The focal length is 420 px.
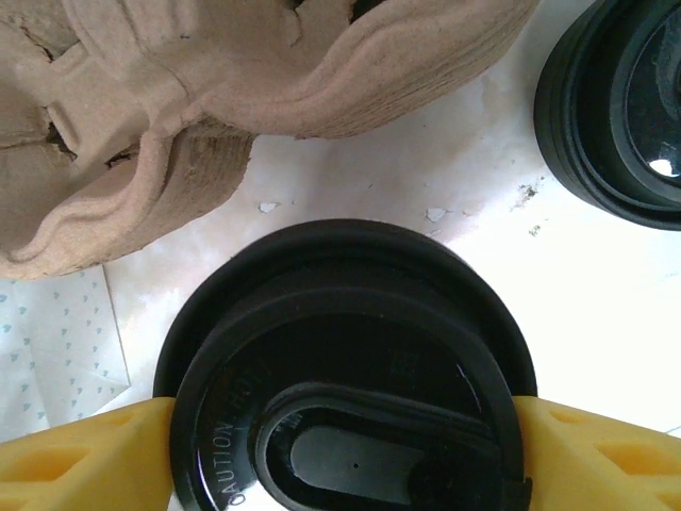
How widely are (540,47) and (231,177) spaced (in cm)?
13.2

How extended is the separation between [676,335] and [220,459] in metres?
0.194

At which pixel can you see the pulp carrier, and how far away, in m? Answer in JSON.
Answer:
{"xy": [214, 106], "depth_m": 0.104}

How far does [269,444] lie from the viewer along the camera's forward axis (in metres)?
0.086

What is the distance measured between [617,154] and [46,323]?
25.1 cm

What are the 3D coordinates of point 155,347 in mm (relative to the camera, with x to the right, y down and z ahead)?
(-110, 52, 248)

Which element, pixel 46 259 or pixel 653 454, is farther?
pixel 46 259

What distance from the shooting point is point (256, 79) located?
4.36 inches

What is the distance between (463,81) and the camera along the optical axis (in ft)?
0.417

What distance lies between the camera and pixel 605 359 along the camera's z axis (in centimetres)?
18.8

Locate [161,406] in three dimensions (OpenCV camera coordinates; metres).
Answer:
(-0.037, 0.030, 0.085)

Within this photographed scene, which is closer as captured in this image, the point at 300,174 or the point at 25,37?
the point at 25,37

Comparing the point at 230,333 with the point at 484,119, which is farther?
the point at 484,119

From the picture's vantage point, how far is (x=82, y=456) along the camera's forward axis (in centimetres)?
6.9

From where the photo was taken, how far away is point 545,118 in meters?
0.157

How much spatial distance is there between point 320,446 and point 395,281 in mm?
37

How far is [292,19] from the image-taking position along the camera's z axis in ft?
0.427

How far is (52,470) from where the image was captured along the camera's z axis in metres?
0.071
